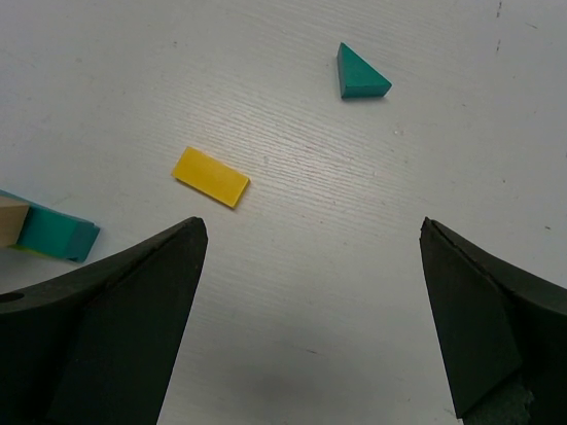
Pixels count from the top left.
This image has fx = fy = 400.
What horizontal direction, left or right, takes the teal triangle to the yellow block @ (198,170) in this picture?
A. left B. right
A
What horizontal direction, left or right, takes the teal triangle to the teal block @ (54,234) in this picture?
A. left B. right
A
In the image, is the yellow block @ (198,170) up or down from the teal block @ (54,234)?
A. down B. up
B
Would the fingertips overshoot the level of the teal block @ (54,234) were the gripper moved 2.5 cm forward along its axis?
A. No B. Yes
A
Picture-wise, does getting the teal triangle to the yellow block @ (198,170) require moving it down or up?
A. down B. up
A
